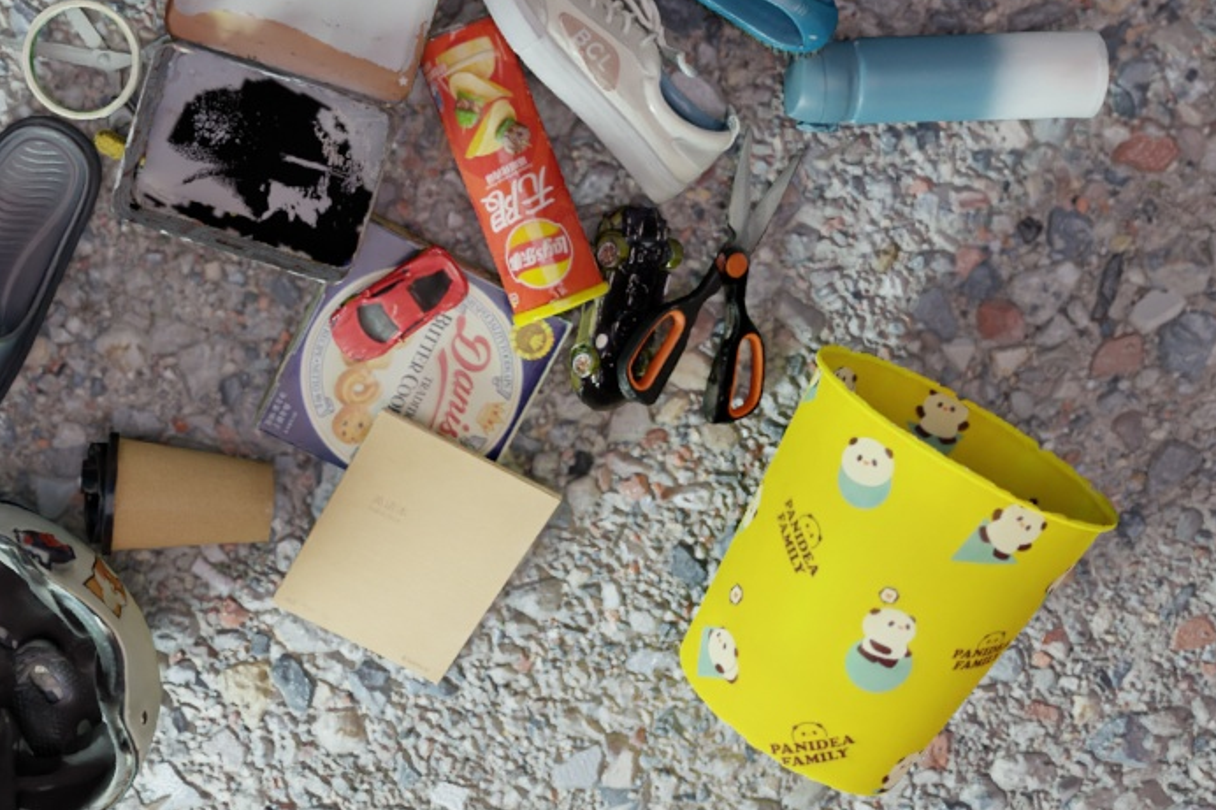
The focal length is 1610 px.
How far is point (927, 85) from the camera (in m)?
1.128
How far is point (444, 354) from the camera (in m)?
1.192
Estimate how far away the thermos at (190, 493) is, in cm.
121.7
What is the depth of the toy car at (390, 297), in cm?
116.6
